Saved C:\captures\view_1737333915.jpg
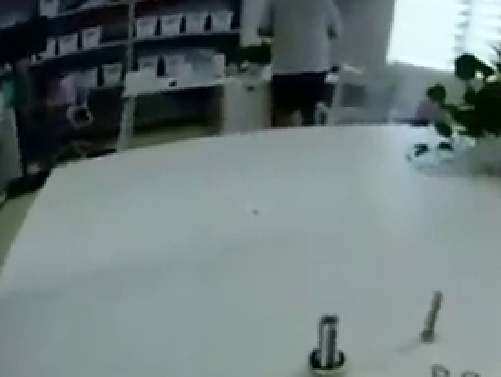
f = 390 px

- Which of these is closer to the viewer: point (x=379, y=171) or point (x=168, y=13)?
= point (x=379, y=171)
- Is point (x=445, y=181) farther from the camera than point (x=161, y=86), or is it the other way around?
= point (x=161, y=86)
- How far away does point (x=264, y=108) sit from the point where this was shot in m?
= 2.993
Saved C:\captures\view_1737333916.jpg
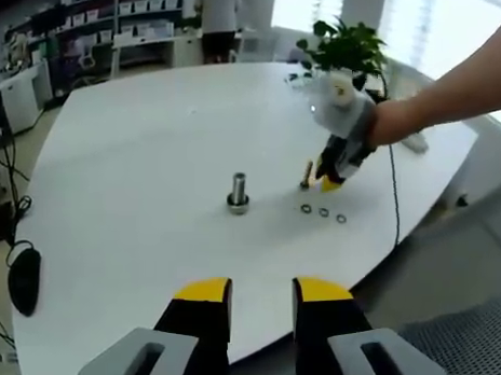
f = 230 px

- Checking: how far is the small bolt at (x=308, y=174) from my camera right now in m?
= 0.412
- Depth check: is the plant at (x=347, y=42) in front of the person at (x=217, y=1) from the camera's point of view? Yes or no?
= Yes.
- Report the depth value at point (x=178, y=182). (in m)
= 0.399
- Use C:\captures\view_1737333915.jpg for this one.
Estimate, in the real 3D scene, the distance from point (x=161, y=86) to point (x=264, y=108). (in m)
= 0.827
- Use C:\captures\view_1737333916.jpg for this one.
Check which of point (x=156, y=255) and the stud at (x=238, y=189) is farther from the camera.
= stud at (x=238, y=189)
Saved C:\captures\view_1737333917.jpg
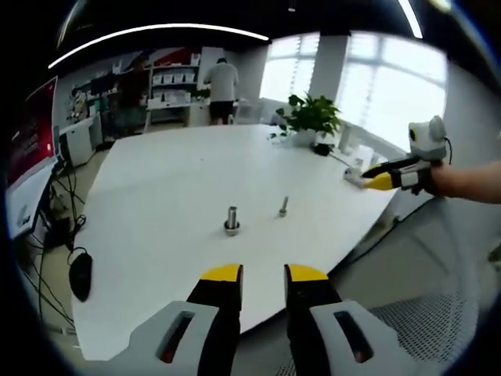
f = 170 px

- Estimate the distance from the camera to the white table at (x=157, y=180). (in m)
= 0.468
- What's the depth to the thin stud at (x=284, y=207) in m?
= 0.430
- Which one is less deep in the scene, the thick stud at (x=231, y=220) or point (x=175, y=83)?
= thick stud at (x=231, y=220)
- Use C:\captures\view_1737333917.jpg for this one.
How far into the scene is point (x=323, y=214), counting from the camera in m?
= 0.468
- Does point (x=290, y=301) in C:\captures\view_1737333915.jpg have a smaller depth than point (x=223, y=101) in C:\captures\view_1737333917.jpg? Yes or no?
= Yes.
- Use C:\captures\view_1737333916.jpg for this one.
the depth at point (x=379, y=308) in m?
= 0.268
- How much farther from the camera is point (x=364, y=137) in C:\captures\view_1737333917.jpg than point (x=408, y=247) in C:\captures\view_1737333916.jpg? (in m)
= 1.741
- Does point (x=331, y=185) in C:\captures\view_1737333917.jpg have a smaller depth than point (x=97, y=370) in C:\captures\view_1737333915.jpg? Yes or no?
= No.
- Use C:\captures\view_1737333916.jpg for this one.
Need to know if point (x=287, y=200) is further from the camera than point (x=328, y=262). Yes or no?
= Yes.
